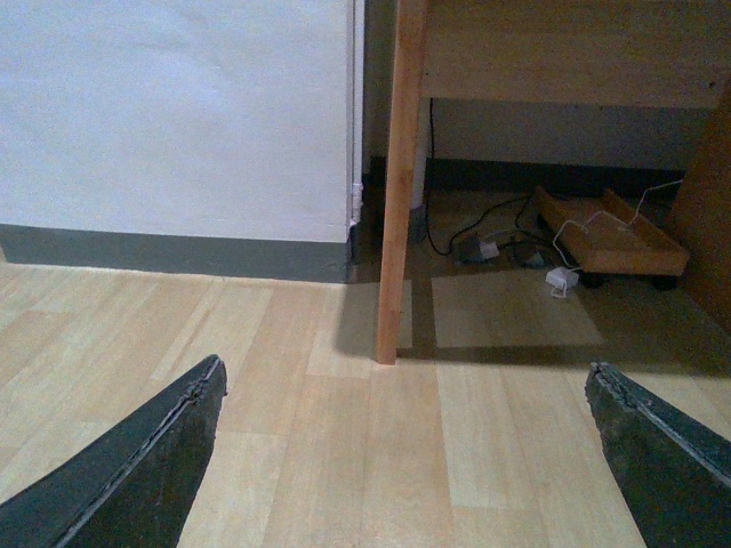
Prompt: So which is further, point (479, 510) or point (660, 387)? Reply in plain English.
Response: Comparing point (660, 387) and point (479, 510), the more distant object is point (660, 387).

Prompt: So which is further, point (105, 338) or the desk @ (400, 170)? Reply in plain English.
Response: Comparing the desk @ (400, 170) and point (105, 338), the more distant object is point (105, 338).

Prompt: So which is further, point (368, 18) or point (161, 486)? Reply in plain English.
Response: Comparing point (161, 486) and point (368, 18), the more distant object is point (368, 18).

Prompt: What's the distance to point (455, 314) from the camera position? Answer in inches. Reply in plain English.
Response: Along the camera's viewing axis, point (455, 314) is 39.9 inches out.

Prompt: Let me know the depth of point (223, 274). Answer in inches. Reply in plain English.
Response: Along the camera's viewing axis, point (223, 274) is 41.6 inches out.

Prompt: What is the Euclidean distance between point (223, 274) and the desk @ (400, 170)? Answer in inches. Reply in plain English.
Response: The 3D distance between point (223, 274) and the desk @ (400, 170) comes to 21.6 inches.

